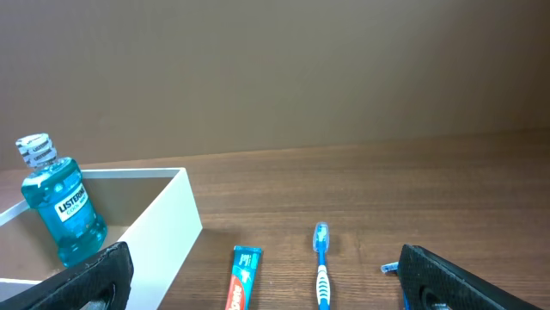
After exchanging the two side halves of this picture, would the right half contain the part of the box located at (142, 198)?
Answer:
Yes
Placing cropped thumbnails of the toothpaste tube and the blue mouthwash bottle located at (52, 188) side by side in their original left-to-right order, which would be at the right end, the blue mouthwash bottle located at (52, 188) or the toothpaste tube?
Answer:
The toothpaste tube
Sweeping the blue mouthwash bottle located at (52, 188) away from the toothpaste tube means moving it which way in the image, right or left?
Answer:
Left
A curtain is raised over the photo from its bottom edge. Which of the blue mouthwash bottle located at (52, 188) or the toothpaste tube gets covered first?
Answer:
The toothpaste tube
